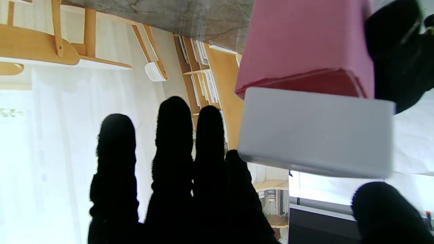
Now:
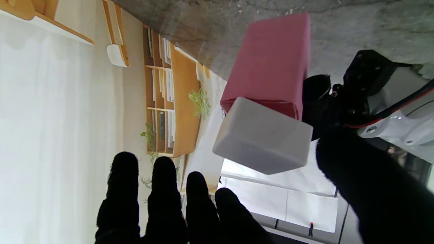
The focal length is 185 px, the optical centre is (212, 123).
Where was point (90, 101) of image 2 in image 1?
[139, 121]
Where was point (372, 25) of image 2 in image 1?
out of view
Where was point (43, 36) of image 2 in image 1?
[89, 74]
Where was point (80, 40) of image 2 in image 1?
[120, 68]
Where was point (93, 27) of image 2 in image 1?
[129, 52]
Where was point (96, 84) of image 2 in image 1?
[141, 104]
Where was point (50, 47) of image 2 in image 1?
[97, 82]
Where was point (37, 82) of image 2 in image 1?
[92, 115]
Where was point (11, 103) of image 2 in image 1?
[76, 139]
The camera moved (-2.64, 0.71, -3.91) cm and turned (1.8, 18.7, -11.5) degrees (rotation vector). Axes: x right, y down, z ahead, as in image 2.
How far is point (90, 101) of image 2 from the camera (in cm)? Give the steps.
In image 1: (139, 121)
Lens distortion: small
Corrected for the turn = (139, 121) rotated by (-1.8, -18.7, 11.5) degrees = (58, 102)
Parallax in x = 58 - 90 = -32 px
Pixels from centre = 58 - 212 = -154 px
Depth = (focal length · move right - pixels from centre · move ahead) / parallax = (185 · (-2.64) - (-154) · (-3.91)) / (-32) = (-488.4 - 602.14) / (-32) = -1090.54 / (-32) = 34.1 cm
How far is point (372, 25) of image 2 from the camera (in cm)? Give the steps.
In image 1: out of view, so can't triangulate
Depth by eye ≈ 32.6 cm
